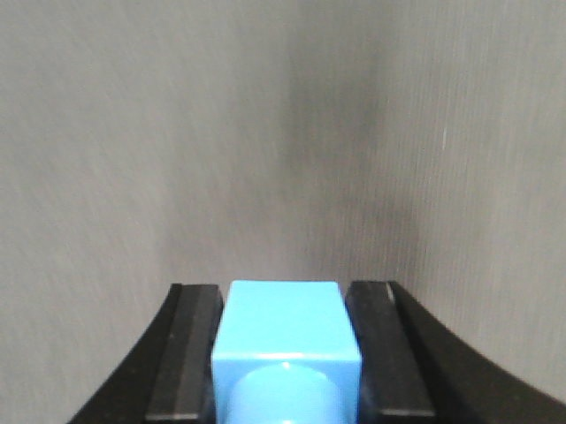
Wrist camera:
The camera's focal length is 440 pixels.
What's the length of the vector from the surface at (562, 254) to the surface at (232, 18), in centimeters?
20.8

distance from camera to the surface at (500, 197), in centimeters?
22.5

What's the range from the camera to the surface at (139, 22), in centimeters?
23.4

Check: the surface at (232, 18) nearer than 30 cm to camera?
Yes.

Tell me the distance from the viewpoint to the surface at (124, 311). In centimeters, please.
22.9

